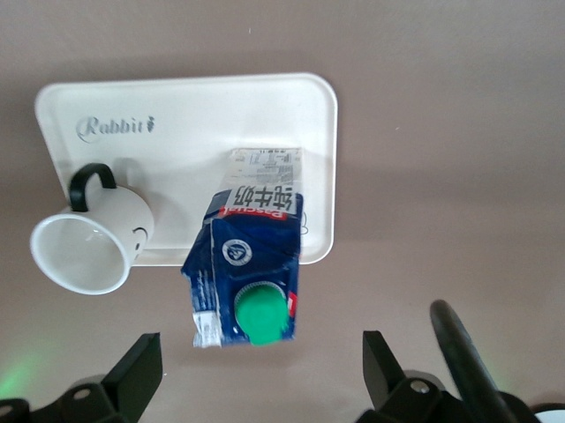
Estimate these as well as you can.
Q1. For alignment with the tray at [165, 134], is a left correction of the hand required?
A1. Yes.

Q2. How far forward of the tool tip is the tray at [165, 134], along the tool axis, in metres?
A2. Roughly 0.211m.

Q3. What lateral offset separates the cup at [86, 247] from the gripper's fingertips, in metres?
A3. 0.200m left.

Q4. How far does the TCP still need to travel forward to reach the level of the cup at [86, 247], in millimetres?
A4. Roughly 204mm.

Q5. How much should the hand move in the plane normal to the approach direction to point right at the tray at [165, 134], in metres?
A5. 0.113m left, 0.119m up.

